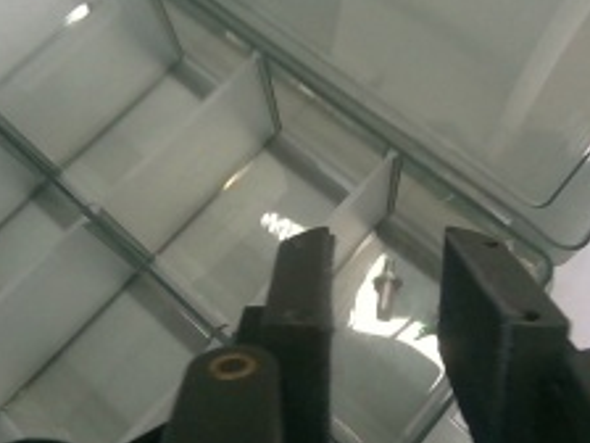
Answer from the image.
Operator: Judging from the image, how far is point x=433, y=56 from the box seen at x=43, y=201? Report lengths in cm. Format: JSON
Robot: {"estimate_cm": 14.2}
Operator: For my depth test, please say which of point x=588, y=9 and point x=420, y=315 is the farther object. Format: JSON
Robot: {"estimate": "point x=588, y=9"}
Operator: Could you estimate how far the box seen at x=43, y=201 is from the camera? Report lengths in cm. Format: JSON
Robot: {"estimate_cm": 19.6}
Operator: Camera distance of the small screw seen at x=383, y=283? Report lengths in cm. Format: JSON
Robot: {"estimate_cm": 17.3}
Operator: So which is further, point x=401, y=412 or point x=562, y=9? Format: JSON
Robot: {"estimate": "point x=562, y=9"}
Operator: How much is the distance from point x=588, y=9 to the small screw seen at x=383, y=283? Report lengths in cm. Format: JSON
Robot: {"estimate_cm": 12.6}
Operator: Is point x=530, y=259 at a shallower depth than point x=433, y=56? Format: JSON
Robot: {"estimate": true}
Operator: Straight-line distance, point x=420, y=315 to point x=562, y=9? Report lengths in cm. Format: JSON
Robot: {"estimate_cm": 12.4}
